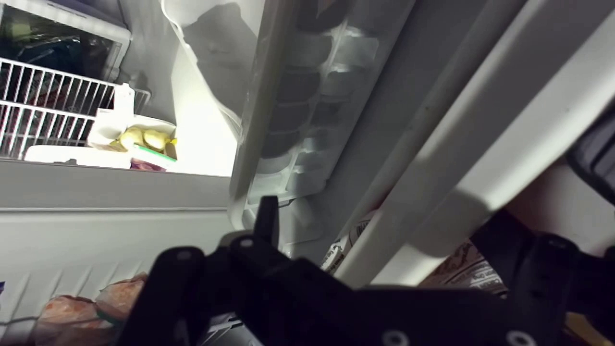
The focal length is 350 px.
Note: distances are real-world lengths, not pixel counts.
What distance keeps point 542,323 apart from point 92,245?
487mm

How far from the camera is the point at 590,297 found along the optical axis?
114mm

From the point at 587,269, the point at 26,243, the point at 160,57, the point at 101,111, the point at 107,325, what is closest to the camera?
the point at 587,269

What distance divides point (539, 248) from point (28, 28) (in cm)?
132.9

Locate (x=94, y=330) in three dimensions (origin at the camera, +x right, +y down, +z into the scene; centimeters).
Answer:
(-32.3, 23.5, 52.8)

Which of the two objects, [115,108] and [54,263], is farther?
[115,108]

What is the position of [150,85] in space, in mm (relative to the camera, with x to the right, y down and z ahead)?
(-463, -257, 1024)

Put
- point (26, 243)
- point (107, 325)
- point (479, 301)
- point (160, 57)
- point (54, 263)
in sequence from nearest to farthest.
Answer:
point (479, 301), point (26, 243), point (54, 263), point (107, 325), point (160, 57)

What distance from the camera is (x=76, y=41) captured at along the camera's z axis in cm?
102.3

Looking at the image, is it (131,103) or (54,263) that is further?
(131,103)

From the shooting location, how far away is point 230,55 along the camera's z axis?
70.2 centimetres

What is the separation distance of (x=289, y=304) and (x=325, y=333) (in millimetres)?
14

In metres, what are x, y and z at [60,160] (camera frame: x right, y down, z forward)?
(-0.546, -0.028, 0.771)

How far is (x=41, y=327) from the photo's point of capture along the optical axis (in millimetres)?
490

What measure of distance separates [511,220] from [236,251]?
0.335ft

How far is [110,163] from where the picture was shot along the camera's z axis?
836 mm

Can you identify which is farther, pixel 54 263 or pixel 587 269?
pixel 54 263

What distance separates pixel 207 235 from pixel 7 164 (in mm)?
261

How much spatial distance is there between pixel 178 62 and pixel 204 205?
550 millimetres

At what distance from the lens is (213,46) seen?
2.326 ft

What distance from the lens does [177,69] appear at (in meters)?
0.91

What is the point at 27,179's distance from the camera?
15.11 inches

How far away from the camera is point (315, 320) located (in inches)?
3.18
